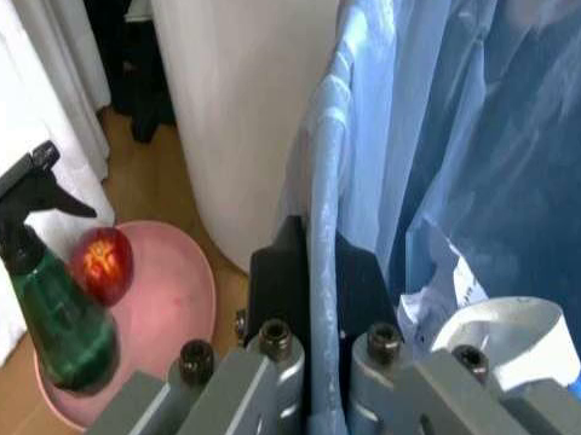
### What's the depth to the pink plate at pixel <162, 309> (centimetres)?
46.9

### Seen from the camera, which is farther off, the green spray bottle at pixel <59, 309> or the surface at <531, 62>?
green spray bottle at pixel <59, 309>

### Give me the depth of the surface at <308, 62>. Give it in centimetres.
30.0

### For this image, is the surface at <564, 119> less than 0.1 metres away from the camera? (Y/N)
N

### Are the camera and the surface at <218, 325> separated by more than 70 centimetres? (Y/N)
N

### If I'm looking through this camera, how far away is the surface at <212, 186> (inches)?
17.5

